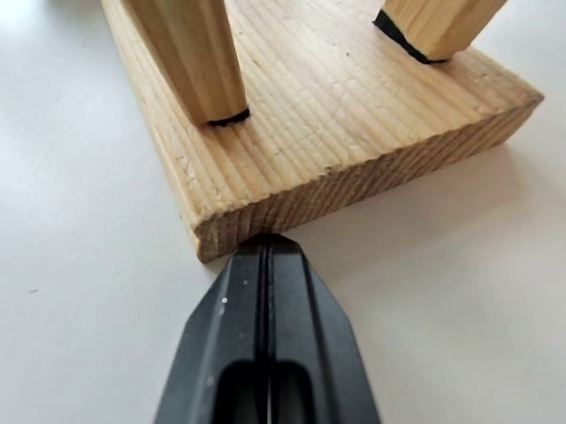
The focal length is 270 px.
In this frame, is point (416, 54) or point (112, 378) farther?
point (416, 54)

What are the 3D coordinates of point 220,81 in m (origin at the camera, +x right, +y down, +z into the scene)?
(-0.016, -0.044, 0.080)

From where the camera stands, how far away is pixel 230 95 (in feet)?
0.281

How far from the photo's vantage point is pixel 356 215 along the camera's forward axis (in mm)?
108

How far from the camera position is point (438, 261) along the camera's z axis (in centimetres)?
9.9

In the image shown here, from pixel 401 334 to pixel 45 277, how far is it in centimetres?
11.8

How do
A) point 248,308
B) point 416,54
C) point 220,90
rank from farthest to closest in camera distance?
point 416,54 → point 220,90 → point 248,308

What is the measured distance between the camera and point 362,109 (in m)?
0.099

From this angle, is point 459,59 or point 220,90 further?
point 459,59

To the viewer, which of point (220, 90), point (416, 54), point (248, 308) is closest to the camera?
point (248, 308)

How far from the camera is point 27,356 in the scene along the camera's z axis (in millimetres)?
79

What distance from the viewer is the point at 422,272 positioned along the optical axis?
96 mm

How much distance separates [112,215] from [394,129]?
0.353 ft

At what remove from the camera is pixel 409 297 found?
3.62 inches

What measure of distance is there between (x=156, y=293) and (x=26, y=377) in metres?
0.042

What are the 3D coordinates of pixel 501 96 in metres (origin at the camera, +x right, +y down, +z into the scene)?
(0.090, -0.052, 0.106)

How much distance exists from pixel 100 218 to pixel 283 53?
99 millimetres

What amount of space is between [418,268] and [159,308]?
0.090 meters

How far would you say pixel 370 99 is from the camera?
0.333 feet

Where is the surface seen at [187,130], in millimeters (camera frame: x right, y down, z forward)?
(-29, -33, 91)

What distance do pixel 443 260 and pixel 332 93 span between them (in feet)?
0.246

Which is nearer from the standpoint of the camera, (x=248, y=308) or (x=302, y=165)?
(x=248, y=308)

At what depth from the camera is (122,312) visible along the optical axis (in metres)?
0.086
